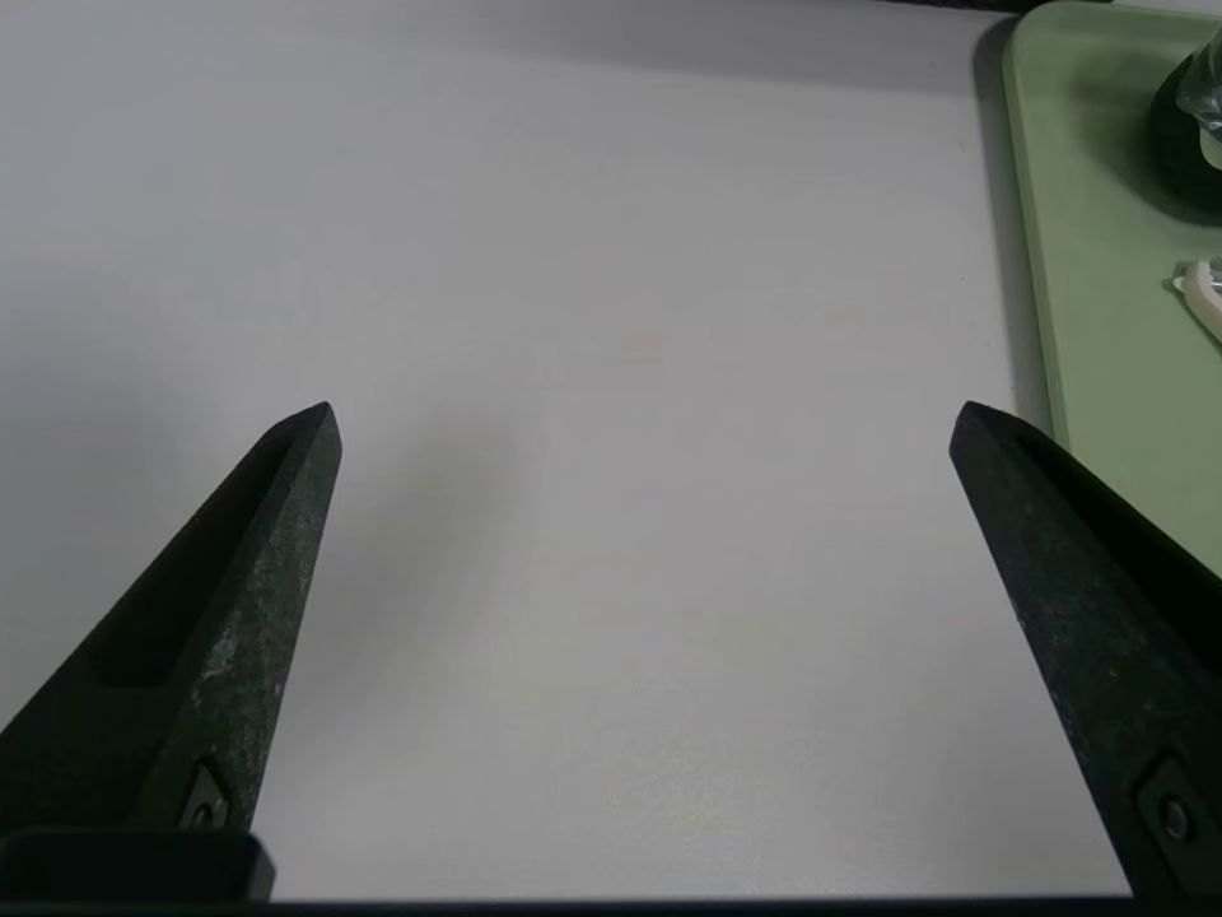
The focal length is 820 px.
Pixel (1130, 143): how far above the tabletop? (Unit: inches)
0.0 in

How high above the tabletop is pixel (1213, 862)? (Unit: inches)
7.5 in

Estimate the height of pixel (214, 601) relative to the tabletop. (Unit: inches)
7.1 in

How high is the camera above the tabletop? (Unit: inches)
10.5 in

